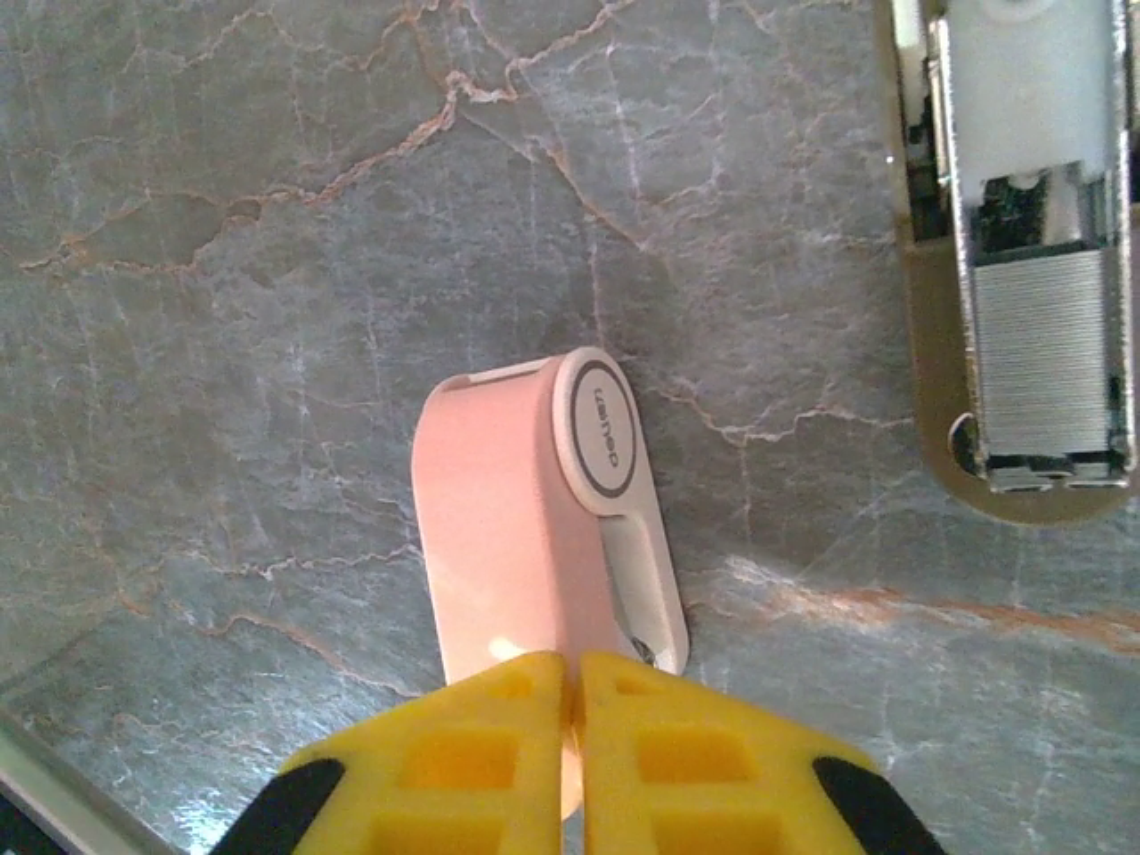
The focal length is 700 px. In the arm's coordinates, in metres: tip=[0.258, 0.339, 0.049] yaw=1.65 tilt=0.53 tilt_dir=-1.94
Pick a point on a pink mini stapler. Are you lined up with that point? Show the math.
Pink mini stapler: at (535, 517)
Where the gripper would land: (649, 604)
Gap right in the picture: about -0.007 m
Gap up in the picture: about 0.023 m
Picture right, in the arm's axes = (cos(yaw), sin(yaw)) = (cos(1.65), sin(1.65)) = (-0.079, 0.997)
Picture up, in the arm's axes = (-sin(yaw), cos(yaw)) = (-0.997, -0.079)
Move = gap right * picture right + gap up * picture up = -0.007 * (-0.079, 0.997) + 0.023 * (-0.997, -0.079) = (-0.022, -0.009) m
New position = tip + move = (0.258, 0.339) + (-0.022, -0.009) = (0.236, 0.330) m
Length of the move = sqrt((-0.022)^2 + (-0.009)^2) = 0.024 m
Lined up (within 0.02 m)? 0.024 >= 0.02, so no
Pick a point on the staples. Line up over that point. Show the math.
Staples: at (1051, 357)
Where the gripper would land: (649, 604)
Gap right in the picture: about 0.050 m
Gap up in the picture: about 0.045 m
Picture right, in the arm's axes = (cos(yaw), sin(yaw)) = (cos(1.65), sin(1.65)) = (-0.079, 0.997)
Picture up, in the arm's axes = (-sin(yaw), cos(yaw)) = (-0.997, -0.079)
Move = gap right * picture right + gap up * picture up = 0.050 * (-0.079, 0.997) + 0.045 * (-0.997, -0.079) = (-0.049, 0.046) m
New position = tip + move = (0.258, 0.339) + (-0.049, 0.046) = (0.209, 0.385) m
Length of the move = sqrt((-0.049)^2 + 0.046^2) = 0.067 m
Lined up before moving (within 0.02 m)? 0.067 >= 0.02, so no
